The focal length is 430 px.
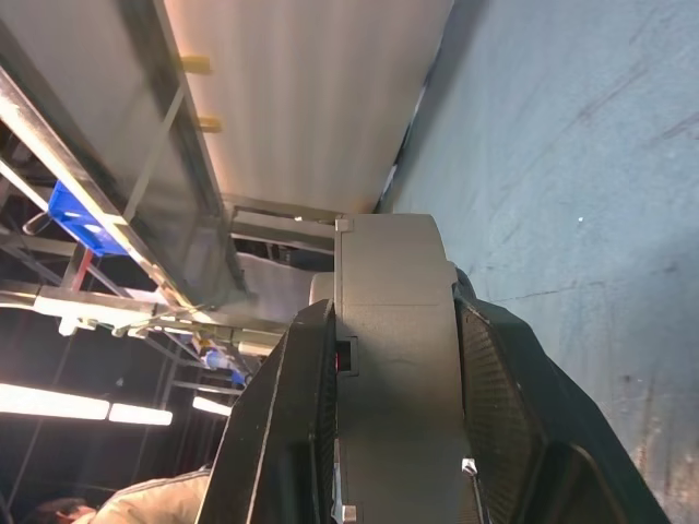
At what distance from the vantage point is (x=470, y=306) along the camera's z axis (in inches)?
3.37

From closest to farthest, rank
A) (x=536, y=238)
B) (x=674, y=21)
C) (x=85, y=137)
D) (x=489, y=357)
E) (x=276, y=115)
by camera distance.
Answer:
(x=489, y=357), (x=674, y=21), (x=536, y=238), (x=85, y=137), (x=276, y=115)

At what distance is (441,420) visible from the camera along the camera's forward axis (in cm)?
8.4

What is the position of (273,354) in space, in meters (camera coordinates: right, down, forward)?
(-0.012, 0.015, 0.075)

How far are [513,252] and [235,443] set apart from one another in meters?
0.243

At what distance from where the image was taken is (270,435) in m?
0.062

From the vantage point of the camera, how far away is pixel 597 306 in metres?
0.183

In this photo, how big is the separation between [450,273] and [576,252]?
14.0cm

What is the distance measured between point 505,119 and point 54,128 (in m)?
0.415

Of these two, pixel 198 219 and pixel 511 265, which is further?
pixel 198 219

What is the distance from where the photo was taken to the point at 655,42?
17.5cm

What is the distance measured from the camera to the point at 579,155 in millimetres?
216

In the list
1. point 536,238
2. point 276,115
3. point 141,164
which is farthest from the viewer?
point 276,115

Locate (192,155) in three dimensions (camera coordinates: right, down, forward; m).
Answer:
(-0.306, -0.224, 0.867)

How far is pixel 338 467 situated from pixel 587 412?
2.02 inches

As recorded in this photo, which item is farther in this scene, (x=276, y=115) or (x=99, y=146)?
(x=276, y=115)

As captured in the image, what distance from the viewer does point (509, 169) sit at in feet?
0.978

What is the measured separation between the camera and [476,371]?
78mm

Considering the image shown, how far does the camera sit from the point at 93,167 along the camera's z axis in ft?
1.614

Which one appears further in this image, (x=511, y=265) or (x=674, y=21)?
(x=511, y=265)

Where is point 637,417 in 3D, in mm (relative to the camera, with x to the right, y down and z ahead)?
(104, 54, 152)

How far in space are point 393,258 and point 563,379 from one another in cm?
4.4

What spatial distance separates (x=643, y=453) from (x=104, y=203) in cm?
58.4
